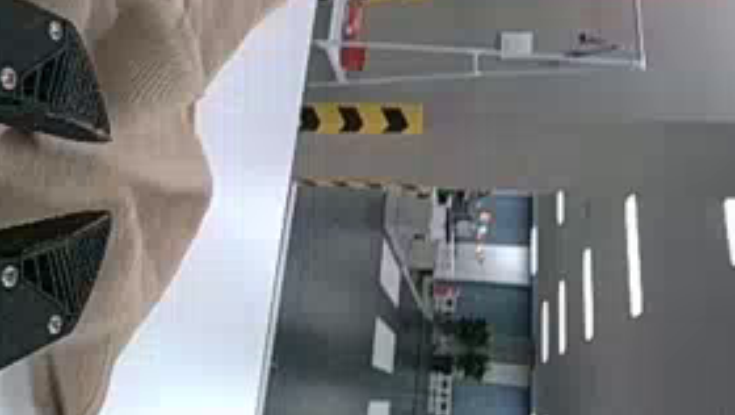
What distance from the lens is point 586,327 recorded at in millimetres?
8906

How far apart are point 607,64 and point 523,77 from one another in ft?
1.087

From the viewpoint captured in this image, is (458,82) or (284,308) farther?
(284,308)

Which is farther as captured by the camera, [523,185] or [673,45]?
[523,185]

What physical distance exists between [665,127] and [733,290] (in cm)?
240.0

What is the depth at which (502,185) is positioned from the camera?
9.590 ft

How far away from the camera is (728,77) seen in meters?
2.203

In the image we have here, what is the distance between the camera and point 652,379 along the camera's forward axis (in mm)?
5756

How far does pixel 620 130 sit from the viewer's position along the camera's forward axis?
2280 mm

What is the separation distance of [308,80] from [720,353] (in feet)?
11.766

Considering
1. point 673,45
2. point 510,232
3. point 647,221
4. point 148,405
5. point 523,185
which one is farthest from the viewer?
point 510,232

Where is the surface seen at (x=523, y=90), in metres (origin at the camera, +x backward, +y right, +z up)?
(-2.317, 0.613, 0.467)

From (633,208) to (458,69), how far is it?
4.759 metres

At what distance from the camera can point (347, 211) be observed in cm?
496.8

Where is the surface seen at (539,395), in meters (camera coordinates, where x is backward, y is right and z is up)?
(-13.459, 3.788, -4.175)

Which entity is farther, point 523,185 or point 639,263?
point 639,263

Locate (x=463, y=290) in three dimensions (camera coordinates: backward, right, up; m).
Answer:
(-15.216, 2.418, -2.110)

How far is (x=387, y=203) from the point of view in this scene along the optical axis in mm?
7074

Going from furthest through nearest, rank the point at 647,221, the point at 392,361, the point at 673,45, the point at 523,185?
the point at 392,361 → the point at 647,221 → the point at 523,185 → the point at 673,45

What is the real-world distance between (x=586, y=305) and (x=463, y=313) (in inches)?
253.94

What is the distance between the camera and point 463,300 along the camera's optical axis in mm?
15211

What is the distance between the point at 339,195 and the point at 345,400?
6.392 feet

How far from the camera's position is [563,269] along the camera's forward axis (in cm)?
1070.1
